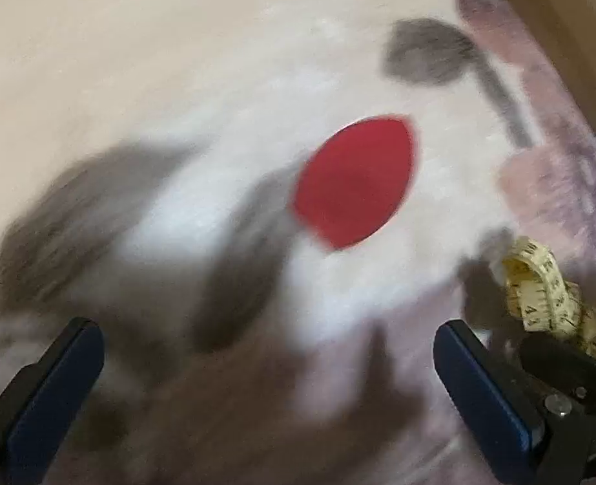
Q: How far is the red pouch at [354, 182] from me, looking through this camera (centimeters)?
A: About 13.9 centimetres
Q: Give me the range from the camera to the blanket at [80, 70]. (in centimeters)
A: About 14.1 centimetres
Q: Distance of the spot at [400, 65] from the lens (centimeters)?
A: About 18.9 centimetres
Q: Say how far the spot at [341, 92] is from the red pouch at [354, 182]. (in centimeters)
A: About 5.9 centimetres
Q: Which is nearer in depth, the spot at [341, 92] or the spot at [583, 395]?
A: The spot at [583, 395]
